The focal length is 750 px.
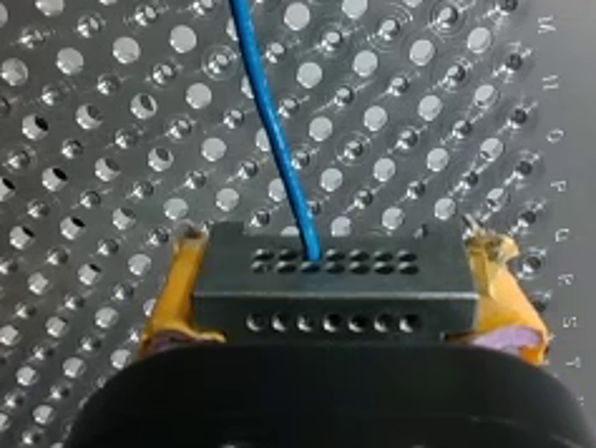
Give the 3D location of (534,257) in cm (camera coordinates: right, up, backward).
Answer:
(10.1, -1.4, -31.7)

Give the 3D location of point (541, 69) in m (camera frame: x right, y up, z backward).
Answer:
(0.093, 0.059, -0.286)

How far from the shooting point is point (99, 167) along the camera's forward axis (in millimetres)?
300

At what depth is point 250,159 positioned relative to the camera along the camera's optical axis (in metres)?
0.30

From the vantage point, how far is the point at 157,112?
0.970 feet

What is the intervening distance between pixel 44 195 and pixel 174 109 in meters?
0.06

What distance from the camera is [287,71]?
0.29 m

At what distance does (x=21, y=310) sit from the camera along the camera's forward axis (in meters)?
0.32

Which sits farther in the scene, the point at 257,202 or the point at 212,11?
the point at 257,202

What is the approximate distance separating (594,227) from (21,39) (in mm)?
234

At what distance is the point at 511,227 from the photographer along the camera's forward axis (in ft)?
1.02

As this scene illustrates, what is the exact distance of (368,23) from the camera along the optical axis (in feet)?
0.93

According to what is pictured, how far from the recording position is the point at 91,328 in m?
0.32

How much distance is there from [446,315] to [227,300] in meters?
0.03

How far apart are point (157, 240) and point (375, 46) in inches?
4.55
